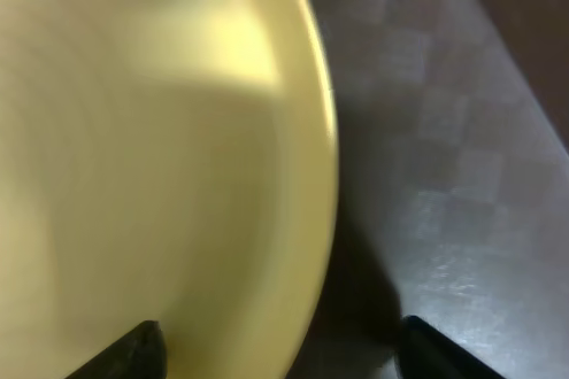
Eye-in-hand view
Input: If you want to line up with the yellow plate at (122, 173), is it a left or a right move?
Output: Left, judging by the image.
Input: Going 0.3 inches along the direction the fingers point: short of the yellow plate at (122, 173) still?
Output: Yep.
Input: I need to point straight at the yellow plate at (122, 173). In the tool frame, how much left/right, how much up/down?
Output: It's 1.5 inches to the left and 1.5 inches up.
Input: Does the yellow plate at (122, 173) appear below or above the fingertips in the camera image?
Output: In the camera image, the yellow plate at (122, 173) is above the fingertips.
